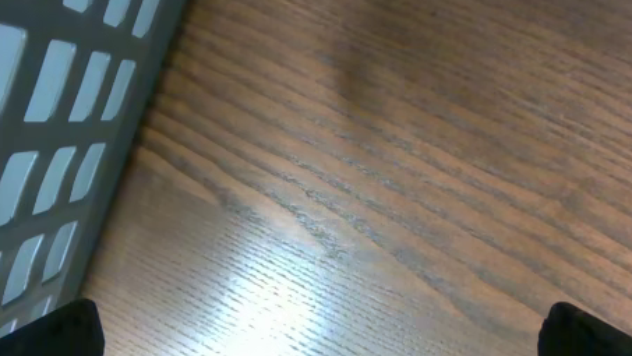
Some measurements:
I'd like the distance from the camera to the spot at 175,162. Reply in plain English.
It's about 0.239 m away.
Taking 0.5 m as the threshold, is the spot at 611,46 beyond it from the camera? (Y/N)
N
Estimate depth: the spot at 316,236. Reply in plain English.
Somewhere near 0.230 m.
